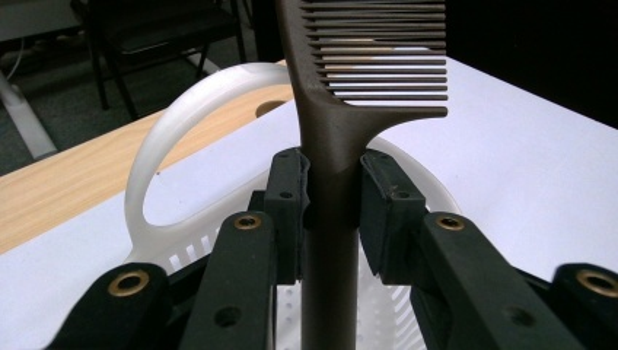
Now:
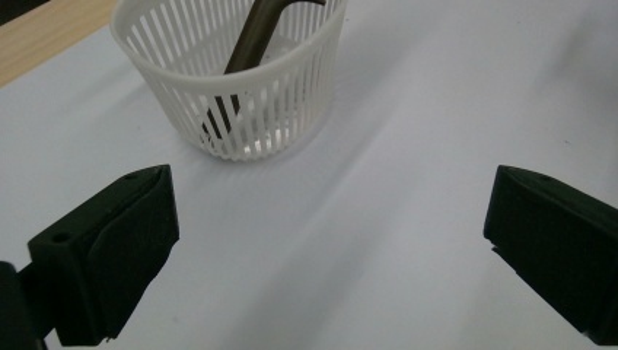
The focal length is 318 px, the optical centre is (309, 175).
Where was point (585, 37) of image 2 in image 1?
out of view
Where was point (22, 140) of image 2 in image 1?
out of view
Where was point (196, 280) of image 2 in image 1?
out of view
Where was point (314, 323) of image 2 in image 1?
out of view
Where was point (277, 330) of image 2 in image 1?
out of view
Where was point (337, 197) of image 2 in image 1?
out of view
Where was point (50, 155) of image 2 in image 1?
out of view
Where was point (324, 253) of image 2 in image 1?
out of view
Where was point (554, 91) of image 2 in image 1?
out of view
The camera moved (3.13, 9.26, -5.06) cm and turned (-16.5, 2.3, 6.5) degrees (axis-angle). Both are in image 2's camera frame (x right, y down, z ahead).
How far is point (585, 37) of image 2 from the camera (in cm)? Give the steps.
In image 1: out of view, so can't triangulate
Depth ~ 31.2 cm
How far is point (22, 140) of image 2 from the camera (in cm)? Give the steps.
In image 1: out of view, so can't triangulate
Depth ~ 22.4 cm
